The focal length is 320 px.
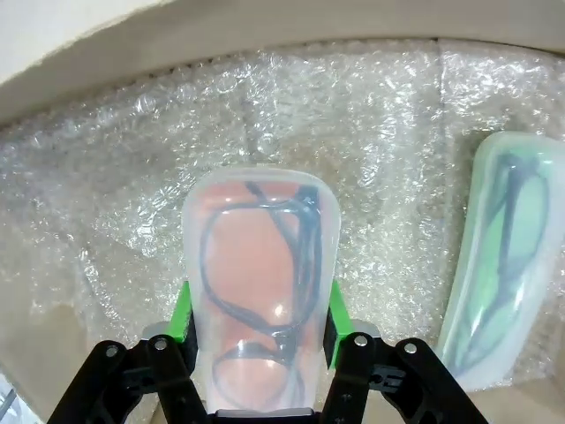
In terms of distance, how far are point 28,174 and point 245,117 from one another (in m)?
0.13

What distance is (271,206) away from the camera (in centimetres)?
11.7

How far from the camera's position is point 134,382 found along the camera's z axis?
3.50 inches

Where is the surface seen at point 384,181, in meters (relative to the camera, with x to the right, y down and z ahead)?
(0.050, -0.019, 0.152)

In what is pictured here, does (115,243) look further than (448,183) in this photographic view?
Yes

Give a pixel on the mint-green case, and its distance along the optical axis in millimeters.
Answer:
(499, 266), 143 millimeters

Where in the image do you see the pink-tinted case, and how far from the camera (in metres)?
(260, 266), 0.120 metres

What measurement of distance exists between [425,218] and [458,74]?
0.08 m

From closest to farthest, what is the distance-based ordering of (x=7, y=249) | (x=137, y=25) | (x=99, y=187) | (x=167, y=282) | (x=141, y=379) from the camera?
(x=137, y=25)
(x=141, y=379)
(x=7, y=249)
(x=99, y=187)
(x=167, y=282)

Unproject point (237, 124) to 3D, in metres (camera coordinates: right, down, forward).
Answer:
(-0.022, -0.044, 0.146)

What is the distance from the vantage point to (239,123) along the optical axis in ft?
0.48

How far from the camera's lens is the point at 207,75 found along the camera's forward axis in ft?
0.44

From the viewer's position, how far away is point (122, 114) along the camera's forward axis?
14.3 cm

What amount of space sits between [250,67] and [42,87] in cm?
9.0

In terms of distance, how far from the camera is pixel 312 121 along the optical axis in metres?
0.14

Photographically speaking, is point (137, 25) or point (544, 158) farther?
point (544, 158)

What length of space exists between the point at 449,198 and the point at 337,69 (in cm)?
8.7

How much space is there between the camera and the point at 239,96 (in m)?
0.14

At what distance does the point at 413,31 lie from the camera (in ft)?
0.37
